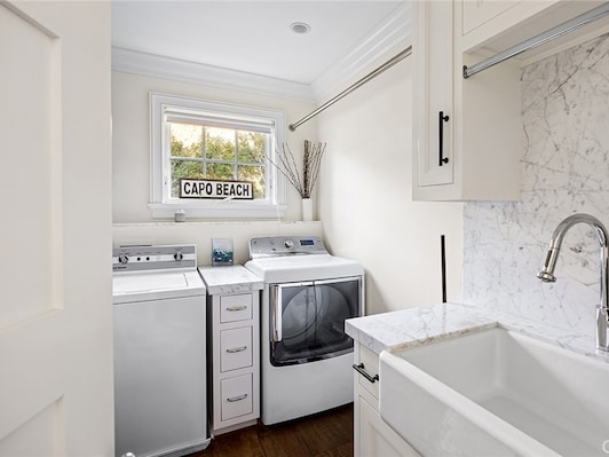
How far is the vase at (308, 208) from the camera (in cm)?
311.3
